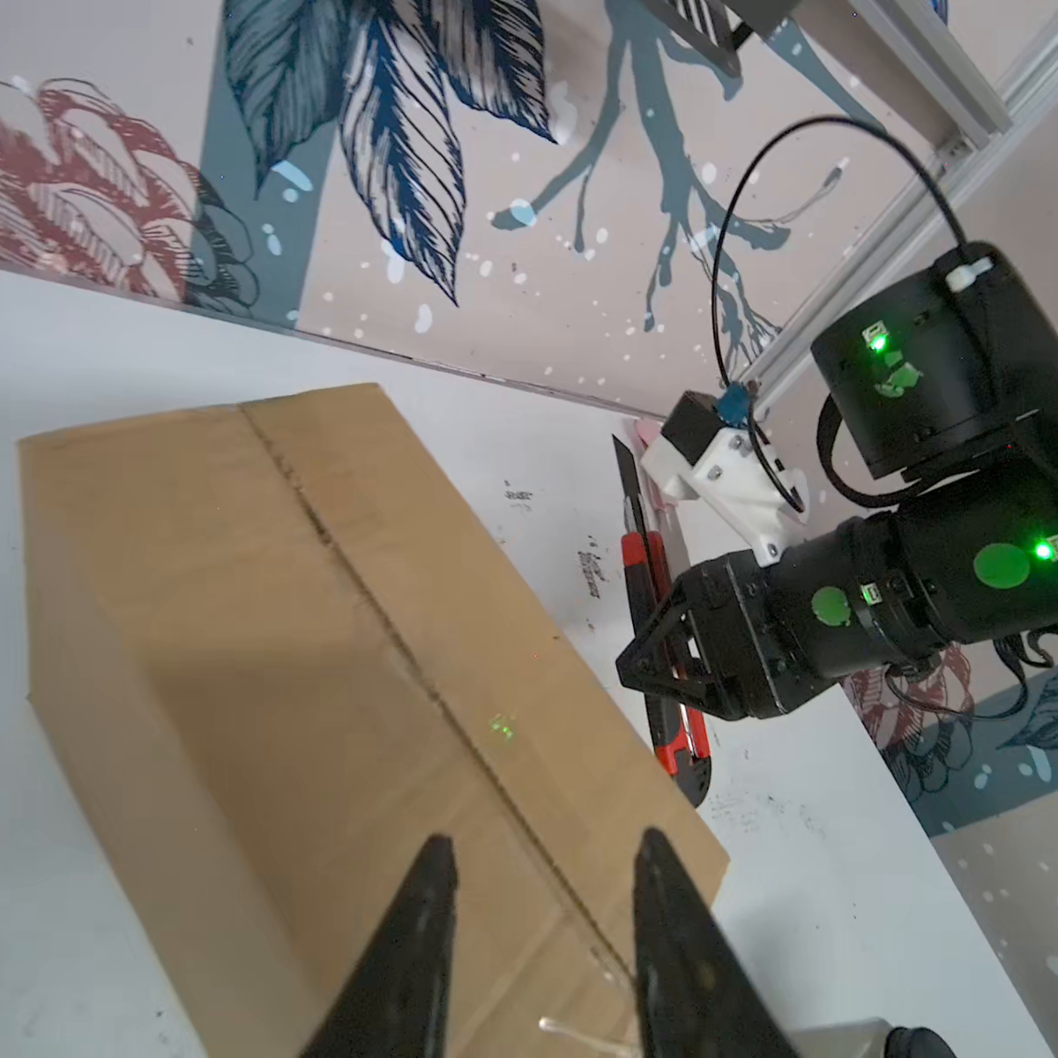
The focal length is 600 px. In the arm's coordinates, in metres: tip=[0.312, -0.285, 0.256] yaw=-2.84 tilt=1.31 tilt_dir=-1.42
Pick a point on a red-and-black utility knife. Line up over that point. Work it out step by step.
Red-and-black utility knife: pixel (678, 721)
Going straight down, the gripper lands at: (233, 1057)
Gap right in the picture ≈ 0.164 m
Gap up in the picture ≈ 0.126 m
Picture right, in the arm's axes = (cos(yaw), sin(yaw)) = (cos(-2.84), sin(-2.84)) = (-0.955, -0.297)
Picture up, in the arm's axes = (-sin(yaw), cos(yaw)) = (0.297, -0.955)
Move = gap right × picture right + gap up × picture up = 0.164 × (-0.955, -0.297) + 0.126 × (0.297, -0.955) = (-0.119, -0.169) m
Goal = tip + move = (0.312, -0.285) + (-0.119, -0.169) = (0.193, -0.454) m
Distance to move = √((-0.119)² + (-0.169)²) = 0.207 m
Lined up to begin with (within 0.02 m)? 0.207 ≥ 0.02, so no
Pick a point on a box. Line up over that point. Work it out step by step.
Box: pixel (313, 689)
Going straight down, the gripper lands at: (233, 1057)
Gap right in the picture ≈ -0.030 m, after correcting for the viewing angle (in raw pixels, the point is right of the landing spot)
Gap up in the picture ≈ 0.061 m
Picture right, in the arm's axes = (cos(yaw), sin(yaw)) = (cos(-2.84), sin(-2.84)) = (-0.955, -0.297)
Picture up, in the arm's axes = (-sin(yaw), cos(yaw)) = (0.297, -0.955)
Move = gap right × picture right + gap up × picture up = -0.030 × (-0.955, -0.297) + 0.061 × (0.297, -0.955) = (0.047, -0.049) m
Goal = tip + move = (0.312, -0.285) + (0.047, -0.049) = (0.359, -0.334) m
Distance to move = √(0.047² + (-0.049)²) = 0.068 m
Lined up to begin with (within 0.02 m)? 0.068 ≥ 0.02, so no
